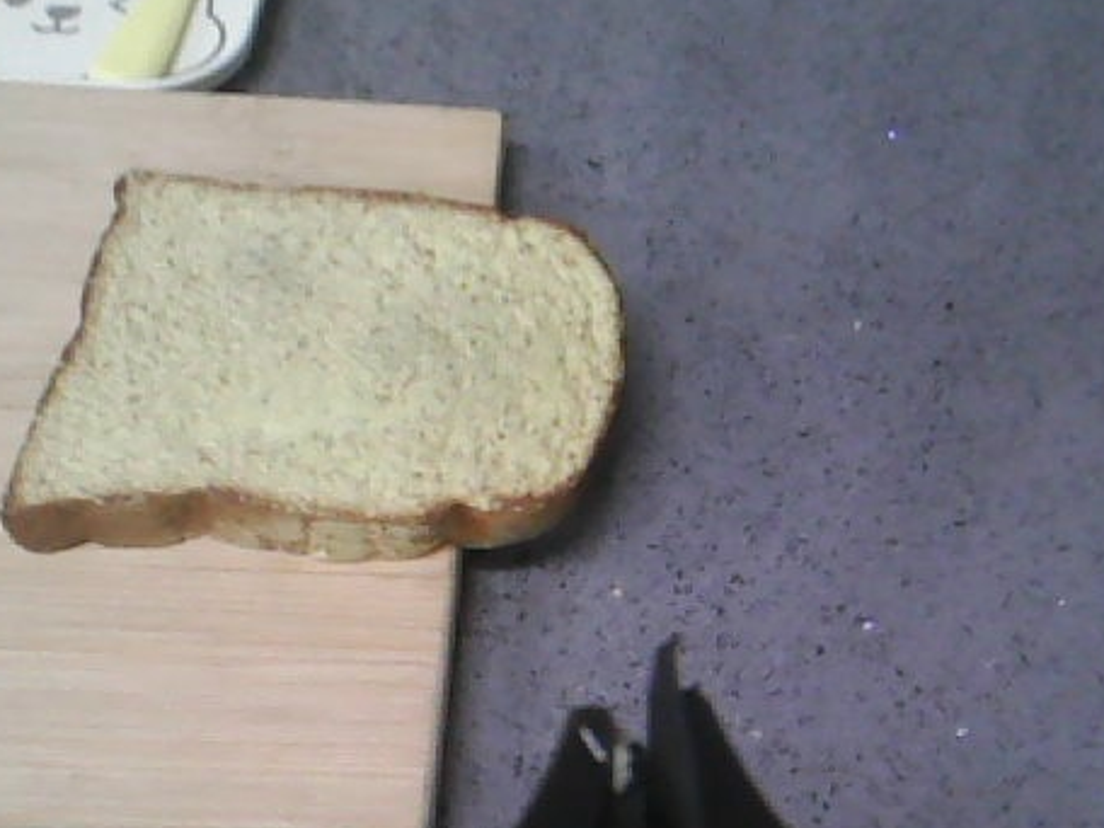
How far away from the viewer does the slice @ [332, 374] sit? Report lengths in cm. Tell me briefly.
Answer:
From where the picture was taken, the slice @ [332, 374] is about 31 centimeters away.
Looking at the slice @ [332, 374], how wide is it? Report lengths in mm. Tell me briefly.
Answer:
The real-world width of the slice @ [332, 374] is close to 140 millimeters.
